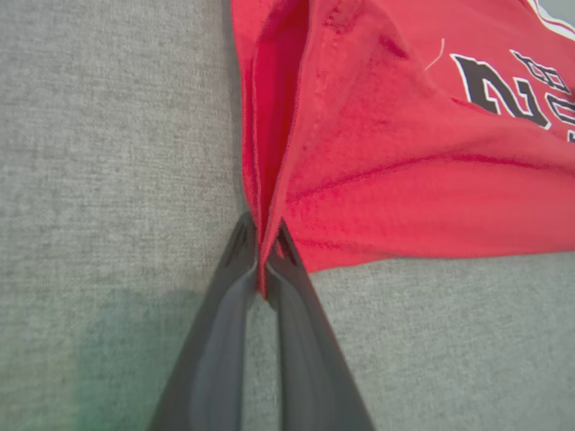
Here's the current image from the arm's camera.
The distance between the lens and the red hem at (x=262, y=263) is 0.083 m.
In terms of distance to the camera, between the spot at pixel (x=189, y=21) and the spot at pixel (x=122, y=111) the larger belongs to the spot at pixel (x=189, y=21).
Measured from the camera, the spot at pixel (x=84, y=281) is 0.074 m away.
